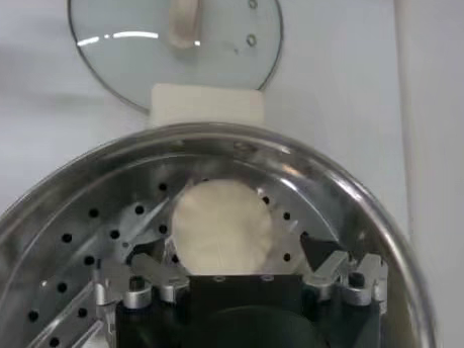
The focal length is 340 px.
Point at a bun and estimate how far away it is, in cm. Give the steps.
Position in the image: (221, 226)
Edges: (171, 227), (273, 227)
Span in the image = 273 - 171 = 102 px
Real span ≈ 6.9 cm
Distance from the camera = focal length · real span / span in the image = 340 · 6.9 / 102 = 23.0 cm
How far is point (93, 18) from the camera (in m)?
0.415
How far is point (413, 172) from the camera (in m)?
0.458
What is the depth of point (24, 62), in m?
0.392
